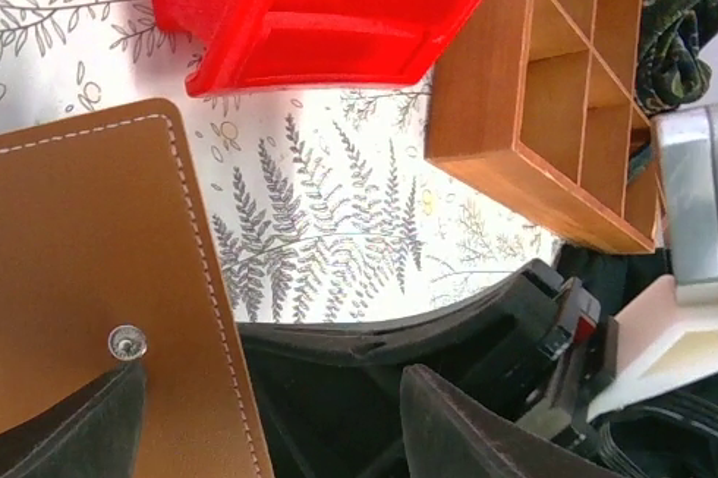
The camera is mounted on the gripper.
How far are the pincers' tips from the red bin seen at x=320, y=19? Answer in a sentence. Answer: Distance from the claw tips to the red bin is estimated at 12.0 cm.
